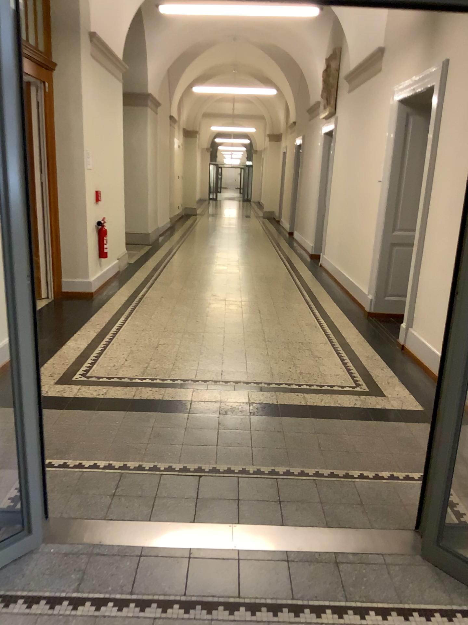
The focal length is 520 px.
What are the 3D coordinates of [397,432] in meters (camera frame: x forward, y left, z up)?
(3.24, -1.03, -0.79)

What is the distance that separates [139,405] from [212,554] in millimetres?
1535

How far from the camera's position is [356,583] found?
2.01 meters

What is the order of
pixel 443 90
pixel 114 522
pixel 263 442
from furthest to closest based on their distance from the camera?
pixel 443 90 → pixel 263 442 → pixel 114 522

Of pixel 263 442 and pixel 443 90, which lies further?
pixel 443 90

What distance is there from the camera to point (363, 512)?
2439 mm

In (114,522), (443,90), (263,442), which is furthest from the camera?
(443,90)

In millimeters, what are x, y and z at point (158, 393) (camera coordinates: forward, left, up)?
(3717, 535, -626)

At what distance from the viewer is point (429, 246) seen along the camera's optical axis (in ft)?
15.0

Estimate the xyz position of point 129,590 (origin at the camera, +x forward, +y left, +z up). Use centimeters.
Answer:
(192, 39, -106)

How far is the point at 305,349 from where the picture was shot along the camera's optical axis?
4.74m

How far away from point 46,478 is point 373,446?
1.82 meters

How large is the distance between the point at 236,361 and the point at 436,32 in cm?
335

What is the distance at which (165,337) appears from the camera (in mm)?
4961

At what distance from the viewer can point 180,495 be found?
2.52m

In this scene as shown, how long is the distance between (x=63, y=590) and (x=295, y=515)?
1.04 meters

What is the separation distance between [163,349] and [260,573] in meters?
2.78

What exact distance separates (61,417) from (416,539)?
2207 mm

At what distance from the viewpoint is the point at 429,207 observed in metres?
4.56

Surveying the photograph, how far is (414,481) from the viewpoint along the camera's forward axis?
8.96ft

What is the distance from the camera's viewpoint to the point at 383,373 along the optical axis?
13.8 feet

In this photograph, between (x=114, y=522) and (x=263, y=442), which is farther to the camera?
(x=263, y=442)
